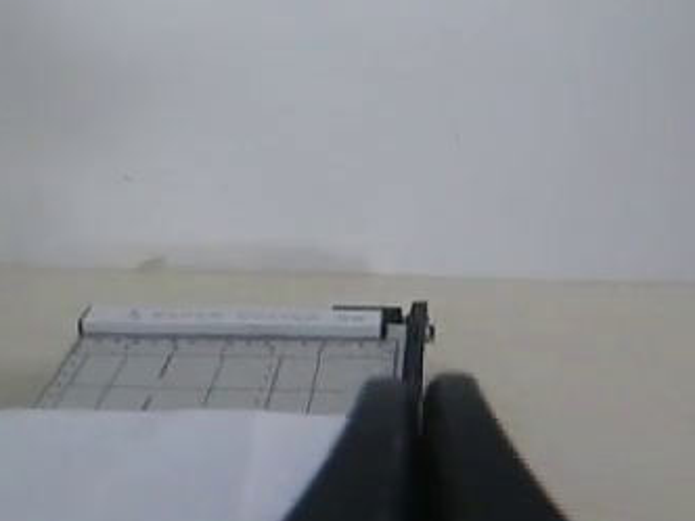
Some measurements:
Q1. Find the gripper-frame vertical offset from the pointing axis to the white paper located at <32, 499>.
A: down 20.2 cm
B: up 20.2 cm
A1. A

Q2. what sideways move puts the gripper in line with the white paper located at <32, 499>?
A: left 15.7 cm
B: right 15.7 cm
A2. A

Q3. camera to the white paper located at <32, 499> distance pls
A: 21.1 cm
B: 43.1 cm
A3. B

